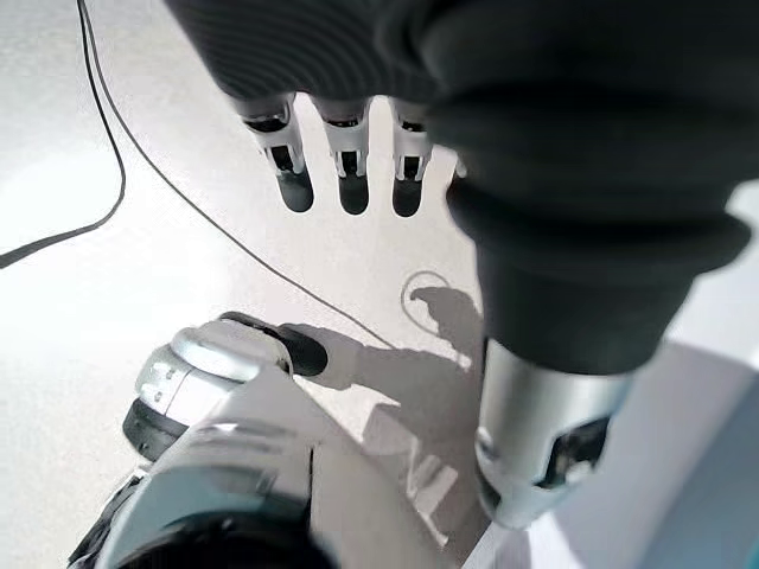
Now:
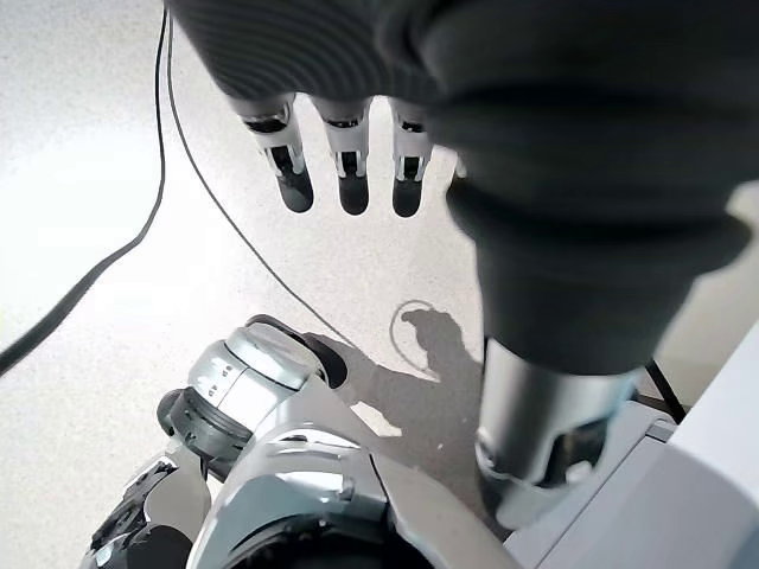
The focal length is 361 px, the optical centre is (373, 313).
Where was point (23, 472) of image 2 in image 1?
[14, 504]
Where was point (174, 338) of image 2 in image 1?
[143, 349]
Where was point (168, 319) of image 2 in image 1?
[134, 331]
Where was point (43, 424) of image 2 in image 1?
[25, 455]
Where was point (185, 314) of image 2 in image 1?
[150, 323]
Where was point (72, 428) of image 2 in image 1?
[56, 454]
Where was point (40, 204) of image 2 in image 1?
out of view
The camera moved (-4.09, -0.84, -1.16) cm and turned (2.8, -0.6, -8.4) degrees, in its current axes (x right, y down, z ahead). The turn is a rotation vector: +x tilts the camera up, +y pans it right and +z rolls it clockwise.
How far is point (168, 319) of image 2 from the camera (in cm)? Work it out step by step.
Same point in image 1: (134, 331)
Lens distortion: small
With the camera's turn undone = (134, 331) rotated by (-2.8, 0.6, 8.4) degrees = (138, 314)
Shift in x = 138 - 168 = -30 px
Pixels from centre = 138 - 373 = -235 px
Depth = (focal length · move right - pixels from centre · move ahead) / shift = (361 · (-4.09) - (-235) · (-1.16)) / (-30) = (-1476.49 - 272.6) / (-30) = -1749.09 / (-30) = 58.3 cm
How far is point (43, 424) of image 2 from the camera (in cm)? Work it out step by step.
Same point in image 1: (25, 455)
Lens distortion: small
With the camera's turn undone = (25, 455) rotated by (-2.8, 0.6, 8.4) degrees = (8, 421)
Shift in x = 8 - 43 = -35 px
Pixels from centre = 8 - 373 = -365 px
Depth = (focal length · move right - pixels from centre · move ahead) / shift = (361 · (-4.09) - (-365) · (-1.16)) / (-35) = (-1476.49 - 423.4) / (-35) = -1899.89 / (-35) = 54.3 cm
